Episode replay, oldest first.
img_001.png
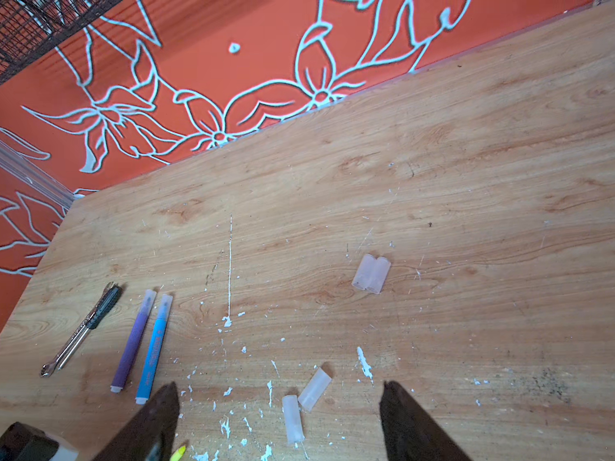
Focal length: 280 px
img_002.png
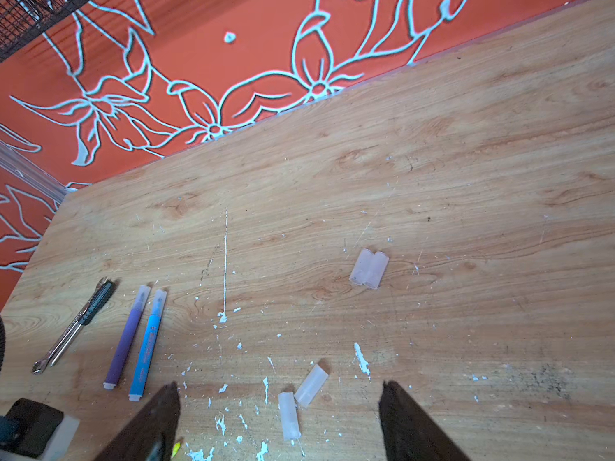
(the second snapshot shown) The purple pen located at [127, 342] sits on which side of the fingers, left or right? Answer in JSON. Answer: {"estimate": "left"}
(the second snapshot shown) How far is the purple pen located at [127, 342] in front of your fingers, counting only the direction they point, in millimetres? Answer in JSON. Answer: {"estimate_mm": 227}
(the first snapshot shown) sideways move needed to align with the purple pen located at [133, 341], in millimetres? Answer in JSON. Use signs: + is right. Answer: {"right_mm": -206}
